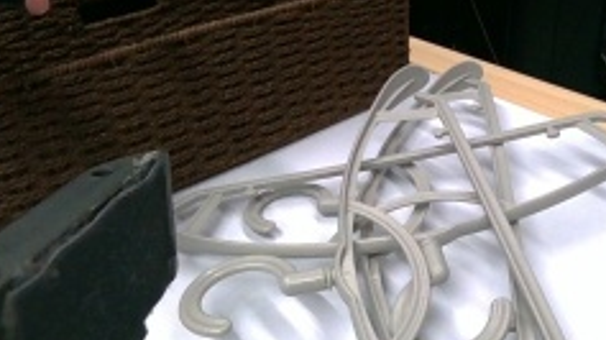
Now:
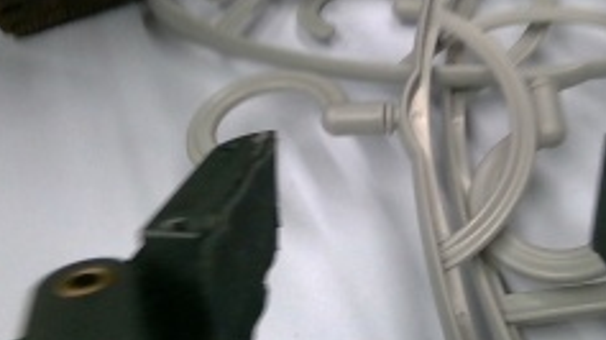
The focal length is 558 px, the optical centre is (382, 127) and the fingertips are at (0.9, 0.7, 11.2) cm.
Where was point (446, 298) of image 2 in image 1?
out of view
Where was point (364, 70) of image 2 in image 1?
[302, 250]
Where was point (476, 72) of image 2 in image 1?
[384, 241]
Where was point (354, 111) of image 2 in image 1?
[302, 276]
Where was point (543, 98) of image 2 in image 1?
[430, 251]
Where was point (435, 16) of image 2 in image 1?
[350, 205]
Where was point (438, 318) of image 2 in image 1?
out of view
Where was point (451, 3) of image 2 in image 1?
[359, 197]
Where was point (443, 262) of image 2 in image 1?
out of view
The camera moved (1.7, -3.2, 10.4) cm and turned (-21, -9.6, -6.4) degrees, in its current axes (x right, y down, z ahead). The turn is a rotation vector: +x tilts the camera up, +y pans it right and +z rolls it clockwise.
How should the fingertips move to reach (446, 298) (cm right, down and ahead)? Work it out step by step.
In image 1: out of view, so can't triangulate
Estimated depth ≈ 19.2 cm
Right of the camera = (x - centre x) · depth / focal length = (446 - 382) · 19.2 / 558 = 2.2 cm
Down from the camera = (y - centre y) · depth / focal length = (298 - 127) · 19.2 / 558 = 5.9 cm
Offset = (right, down, depth) - fingertips = (2.2, 5.9, 19.2) - (0.9, 0.7, 11.2) = (1.3, 5.2, 8.0) cm
Would the fingertips close on that exact spot? no
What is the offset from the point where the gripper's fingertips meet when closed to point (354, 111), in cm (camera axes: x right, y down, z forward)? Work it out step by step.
In image 1: (302, 276)
Lens distortion: small
With the camera's turn undone = (302, 276) rotated by (21, 9.6, 6.4) degrees = (394, 63)
Shift in y = 63 - 111 = -48 px
Pixels from centre = 63 - 127 = -64 px
Depth = (focal length · move down - pixels from centre · move ahead) / shift = (558 · (-3.2) - (-64) · 10.4) / (-48) = (-1785.6 - (-665.6)) / (-48) = -1120 / (-48) = 23.3 cm
Right of the camera = (x - centre x) · depth / focal length = (354 - 382) · 23.3 / 558 = -1.2 cm
Down from the camera = (y - centre y) · depth / focal length = (111 - 127) · 23.3 / 558 = -0.7 cm
Offset = (right, down, depth) - fingertips = (-1.2, -0.7, 23.3) - (0.9, 0.7, 11.2) = (-2.1, -1.4, 12.1) cm
Would the fingertips close on that exact spot? no
